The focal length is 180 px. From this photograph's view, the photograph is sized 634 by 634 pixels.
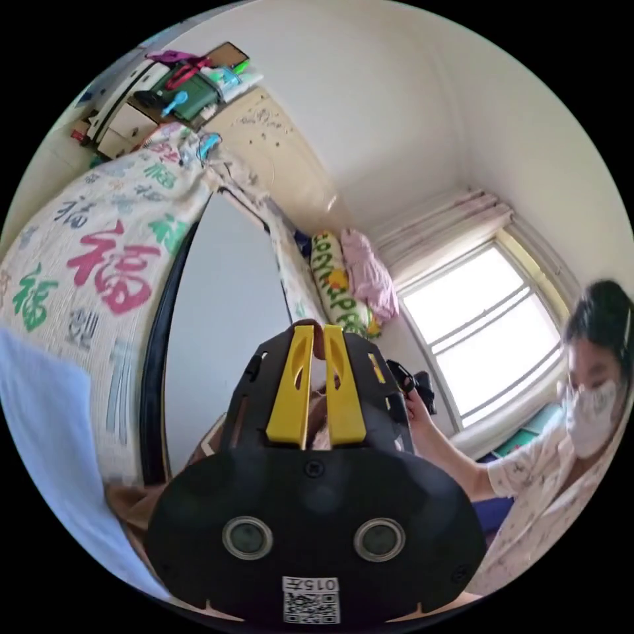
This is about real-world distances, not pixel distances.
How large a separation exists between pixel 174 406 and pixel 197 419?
5.4cm

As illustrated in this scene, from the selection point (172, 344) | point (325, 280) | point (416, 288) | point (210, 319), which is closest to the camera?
point (172, 344)

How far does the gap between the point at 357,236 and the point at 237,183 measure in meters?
1.184

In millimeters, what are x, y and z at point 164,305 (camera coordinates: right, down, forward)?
(-337, -38, 309)

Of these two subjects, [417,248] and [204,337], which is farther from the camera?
[417,248]

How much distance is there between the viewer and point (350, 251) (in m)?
1.645

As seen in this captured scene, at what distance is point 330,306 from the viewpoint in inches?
58.26

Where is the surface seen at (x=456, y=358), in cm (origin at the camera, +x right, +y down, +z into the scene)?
(154.1, 39.9, 175.7)

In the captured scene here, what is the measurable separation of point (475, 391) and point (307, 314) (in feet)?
6.632

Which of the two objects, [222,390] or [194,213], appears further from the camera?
[194,213]

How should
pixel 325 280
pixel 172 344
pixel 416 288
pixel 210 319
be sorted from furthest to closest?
pixel 416 288, pixel 325 280, pixel 210 319, pixel 172 344

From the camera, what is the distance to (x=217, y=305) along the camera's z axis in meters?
0.465

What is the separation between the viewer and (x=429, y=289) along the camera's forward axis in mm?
2137

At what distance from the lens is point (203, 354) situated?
0.355 metres

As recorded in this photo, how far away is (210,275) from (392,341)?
182.3cm

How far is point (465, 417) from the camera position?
1.488 meters

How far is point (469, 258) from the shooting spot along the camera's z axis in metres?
1.954

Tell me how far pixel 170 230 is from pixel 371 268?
1473 millimetres

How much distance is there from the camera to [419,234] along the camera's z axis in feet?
6.630

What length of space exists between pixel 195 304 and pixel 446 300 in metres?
2.494

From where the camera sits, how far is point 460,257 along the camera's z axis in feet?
6.525

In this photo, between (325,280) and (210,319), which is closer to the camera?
(210,319)

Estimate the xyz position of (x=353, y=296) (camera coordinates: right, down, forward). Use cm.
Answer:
(26.4, -22.1, 149.5)
